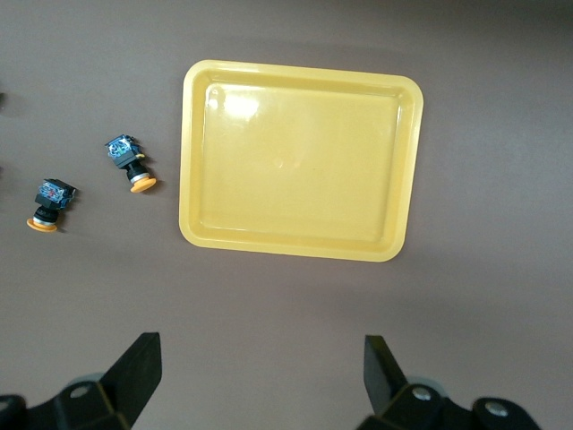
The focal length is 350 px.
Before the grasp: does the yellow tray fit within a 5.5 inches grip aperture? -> No.
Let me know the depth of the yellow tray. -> About 19.5 inches.
